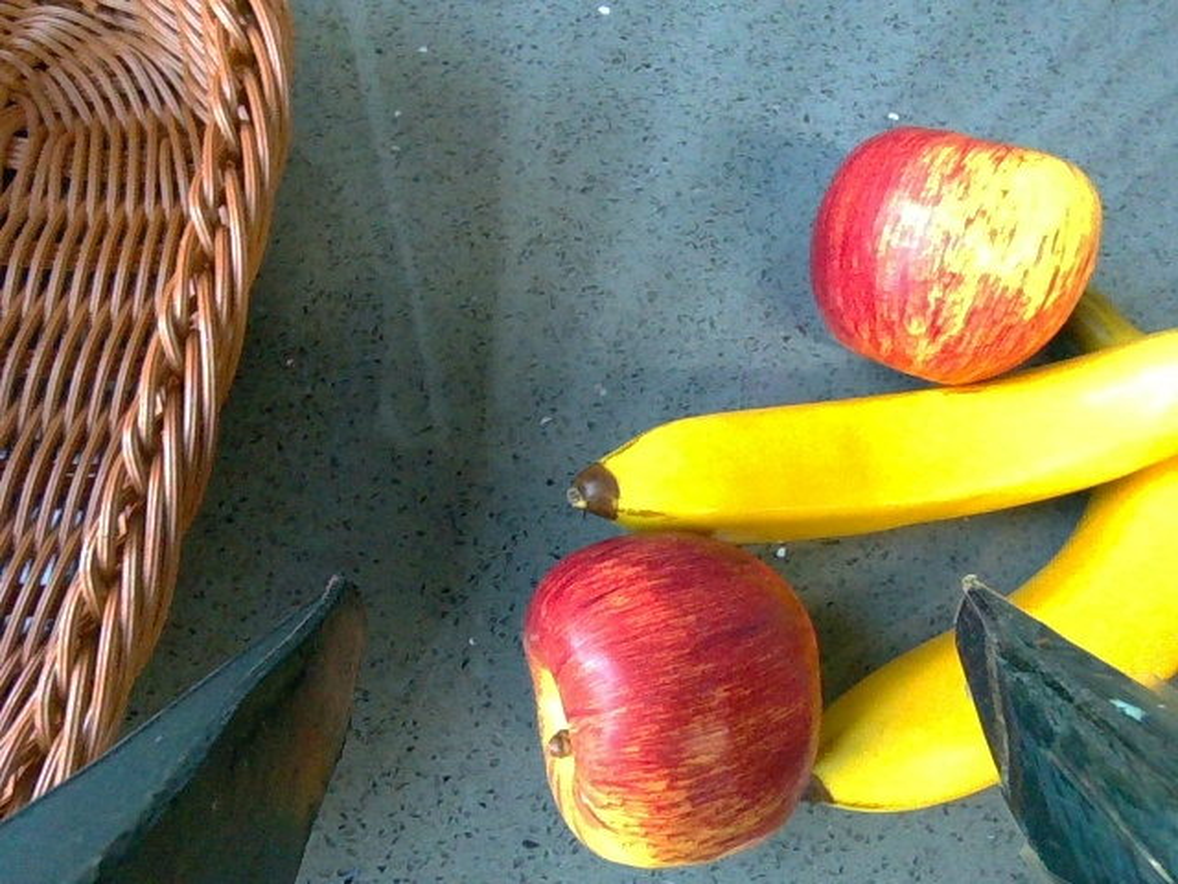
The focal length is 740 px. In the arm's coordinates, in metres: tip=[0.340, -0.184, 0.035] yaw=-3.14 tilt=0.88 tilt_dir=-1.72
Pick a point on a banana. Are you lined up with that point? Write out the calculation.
Banana: pixel (812, 470)
Spot straight below the gripper: (579, 640)
Offset right in the picture ≈ 0.067 m
Offset up in the picture ≈ 0.049 m
Picture right, in the arm's axes = (cos(yaw), sin(yaw)) = (cos(-3.14), sin(-3.14)) = (-1.000, -0.002)
Picture up, in the arm's axes = (-sin(yaw), cos(yaw)) = (0.002, -1.000)
Move = offset right · picture right + offset up · picture up = 0.067 · (-1.000, -0.002) + 0.049 · (0.002, -1.000) = (-0.067, -0.049) m
Target = tip + move = (0.340, -0.184) + (-0.067, -0.049) = (0.273, -0.233) m
Distance to move = √((-0.067)² + (-0.049)²) = 0.083 m
Lined up (within 0.02 m)? 0.083 ≥ 0.02, so no
